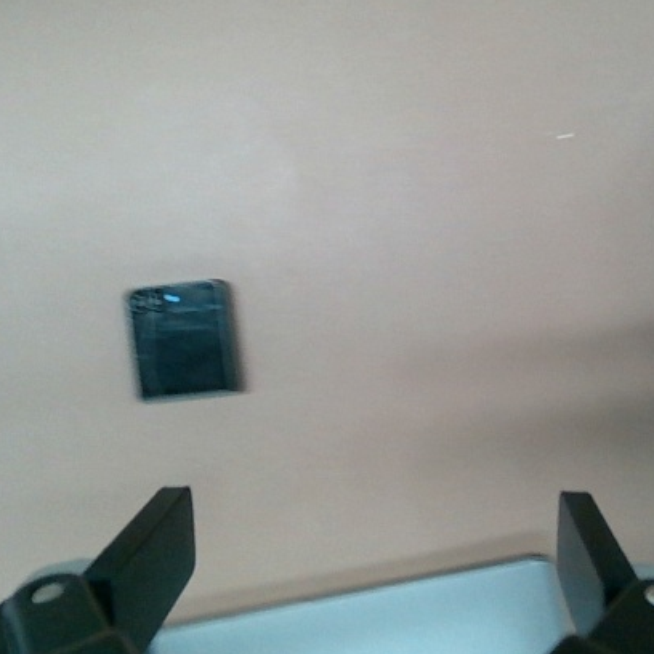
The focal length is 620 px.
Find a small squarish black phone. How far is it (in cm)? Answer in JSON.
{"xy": [185, 339], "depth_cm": 45.2}
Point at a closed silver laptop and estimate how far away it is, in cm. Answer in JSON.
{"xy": [387, 617], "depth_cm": 45.2}
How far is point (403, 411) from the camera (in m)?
0.449
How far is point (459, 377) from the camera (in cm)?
44.6
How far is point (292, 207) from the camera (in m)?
0.442
